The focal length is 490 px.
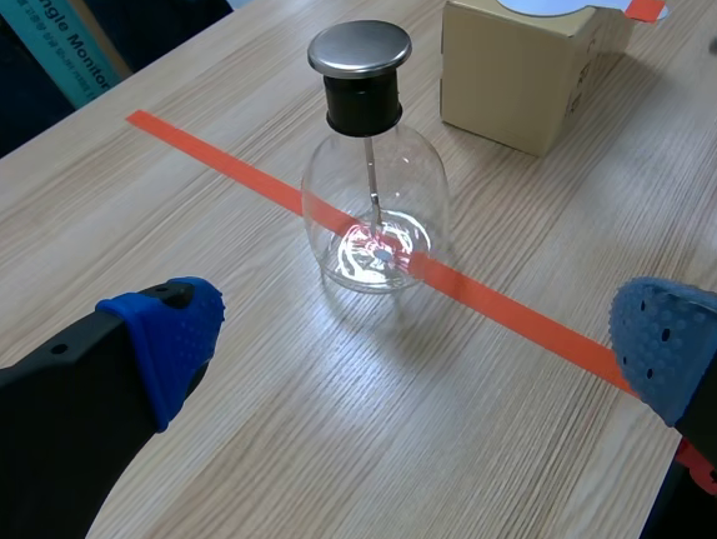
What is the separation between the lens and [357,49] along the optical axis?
0.745 ft

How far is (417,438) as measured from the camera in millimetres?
272

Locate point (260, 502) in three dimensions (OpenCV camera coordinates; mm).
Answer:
(-53, 126, 264)

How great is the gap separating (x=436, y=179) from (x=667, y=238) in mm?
174

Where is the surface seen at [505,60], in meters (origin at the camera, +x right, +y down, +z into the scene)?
(0.104, -0.149, 0.346)

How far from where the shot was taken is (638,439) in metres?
0.25

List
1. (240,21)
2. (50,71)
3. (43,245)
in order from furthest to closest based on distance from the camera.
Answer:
1. (240,21)
2. (50,71)
3. (43,245)

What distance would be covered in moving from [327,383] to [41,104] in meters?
0.45

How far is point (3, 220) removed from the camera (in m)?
0.43

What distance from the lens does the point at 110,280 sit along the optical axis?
37.0 centimetres

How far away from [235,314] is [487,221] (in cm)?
19.1

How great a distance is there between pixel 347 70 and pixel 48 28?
471 mm

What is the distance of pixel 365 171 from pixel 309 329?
11.3 centimetres

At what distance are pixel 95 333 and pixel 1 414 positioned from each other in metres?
0.02

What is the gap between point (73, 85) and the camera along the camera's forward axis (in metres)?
0.56

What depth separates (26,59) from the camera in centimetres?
51.2

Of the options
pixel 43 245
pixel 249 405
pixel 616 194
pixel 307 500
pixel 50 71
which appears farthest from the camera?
pixel 50 71

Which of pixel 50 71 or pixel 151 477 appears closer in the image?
pixel 151 477

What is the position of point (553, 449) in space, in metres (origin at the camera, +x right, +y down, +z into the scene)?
(0.105, 0.097, 0.258)

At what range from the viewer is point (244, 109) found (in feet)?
1.56

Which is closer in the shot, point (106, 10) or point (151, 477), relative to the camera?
point (151, 477)

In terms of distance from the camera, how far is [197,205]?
405 millimetres

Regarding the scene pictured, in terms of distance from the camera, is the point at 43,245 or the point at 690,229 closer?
the point at 690,229
